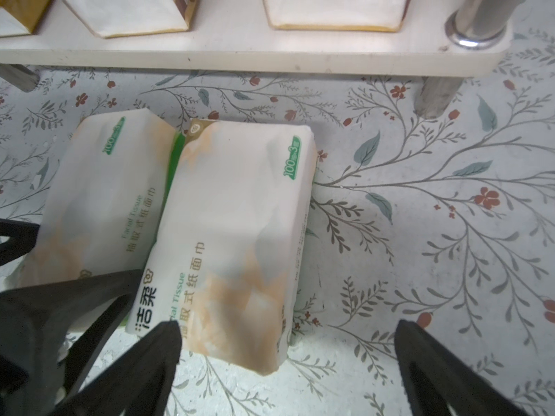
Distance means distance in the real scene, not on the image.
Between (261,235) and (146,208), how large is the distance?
0.275 ft

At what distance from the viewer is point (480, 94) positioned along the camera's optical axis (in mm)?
186

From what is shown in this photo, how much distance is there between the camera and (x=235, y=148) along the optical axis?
0.15m

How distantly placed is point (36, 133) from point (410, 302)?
41.9 centimetres

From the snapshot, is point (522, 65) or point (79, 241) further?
point (522, 65)

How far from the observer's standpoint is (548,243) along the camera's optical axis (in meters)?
0.15

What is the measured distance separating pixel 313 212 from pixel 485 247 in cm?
12.3

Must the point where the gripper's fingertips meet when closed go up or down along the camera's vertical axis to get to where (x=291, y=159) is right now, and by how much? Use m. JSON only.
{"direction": "up", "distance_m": 0.078}

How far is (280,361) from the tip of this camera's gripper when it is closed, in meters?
0.05

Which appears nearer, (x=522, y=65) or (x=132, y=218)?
(x=132, y=218)

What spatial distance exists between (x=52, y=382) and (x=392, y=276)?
0.19 meters

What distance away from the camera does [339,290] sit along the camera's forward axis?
170mm

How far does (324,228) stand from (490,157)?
0.451 feet

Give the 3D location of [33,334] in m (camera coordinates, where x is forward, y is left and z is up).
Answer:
(0.087, 0.086, -0.042)

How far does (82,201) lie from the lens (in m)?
0.15

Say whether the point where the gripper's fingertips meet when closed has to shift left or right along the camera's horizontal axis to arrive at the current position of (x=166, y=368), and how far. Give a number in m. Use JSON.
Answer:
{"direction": "left", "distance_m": 0.047}

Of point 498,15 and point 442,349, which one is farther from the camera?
point 498,15

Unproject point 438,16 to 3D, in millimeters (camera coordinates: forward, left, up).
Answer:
(138, -100, 111)

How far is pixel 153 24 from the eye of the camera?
175mm

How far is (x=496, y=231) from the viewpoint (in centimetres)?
15.8

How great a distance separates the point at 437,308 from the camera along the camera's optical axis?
0.15 metres

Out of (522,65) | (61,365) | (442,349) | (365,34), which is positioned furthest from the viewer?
(522,65)

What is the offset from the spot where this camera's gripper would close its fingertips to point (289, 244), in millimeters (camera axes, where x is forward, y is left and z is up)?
(38, -3, 30)

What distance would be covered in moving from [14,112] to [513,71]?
1.770 feet

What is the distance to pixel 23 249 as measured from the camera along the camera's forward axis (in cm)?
16.2

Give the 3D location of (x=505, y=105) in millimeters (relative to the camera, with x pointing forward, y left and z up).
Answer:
(179, -186, 78)

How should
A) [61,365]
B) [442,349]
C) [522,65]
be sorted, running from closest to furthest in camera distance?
[442,349] → [61,365] → [522,65]
